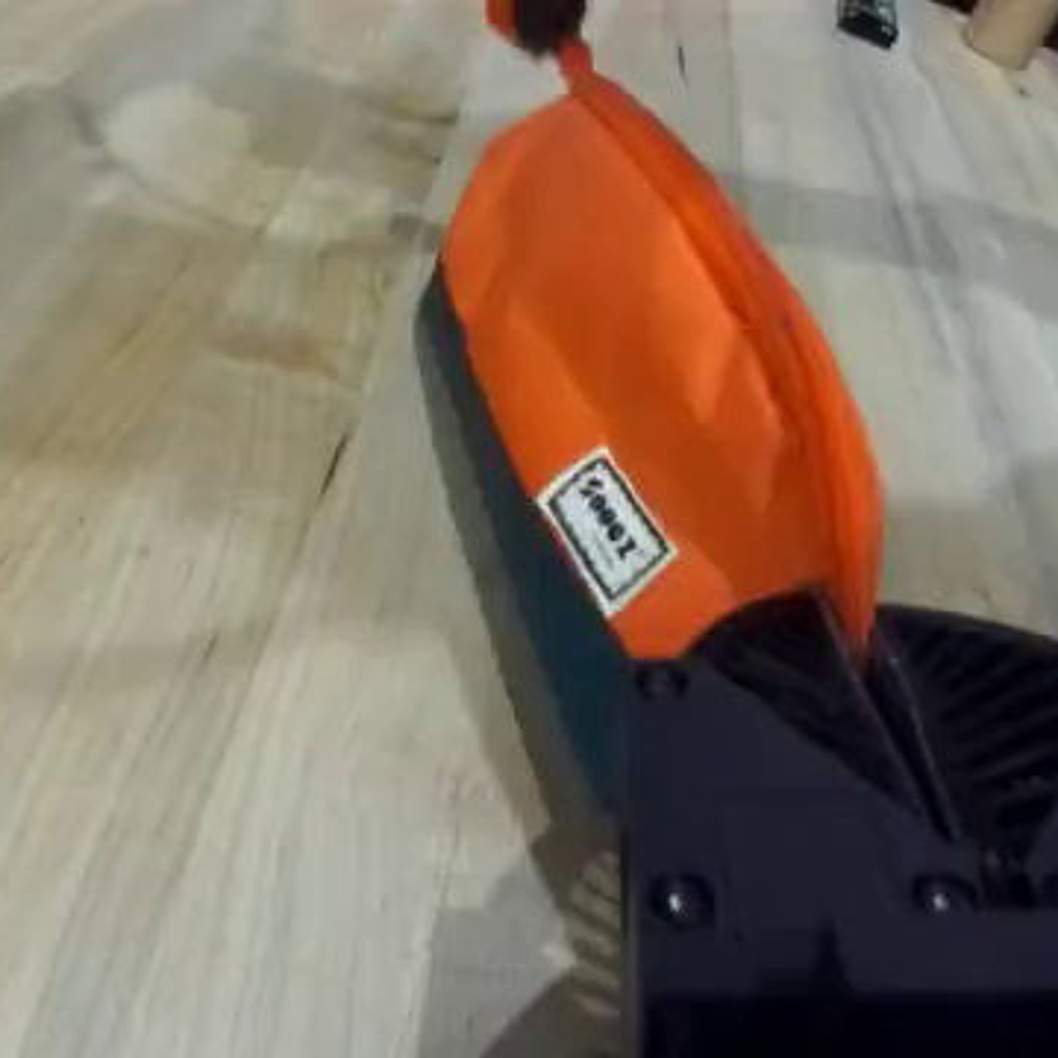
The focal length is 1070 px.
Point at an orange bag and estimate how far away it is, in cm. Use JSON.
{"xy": [674, 415], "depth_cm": 20.9}
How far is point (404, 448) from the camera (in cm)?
30.7
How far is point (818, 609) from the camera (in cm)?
17.7
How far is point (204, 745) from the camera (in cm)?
22.5
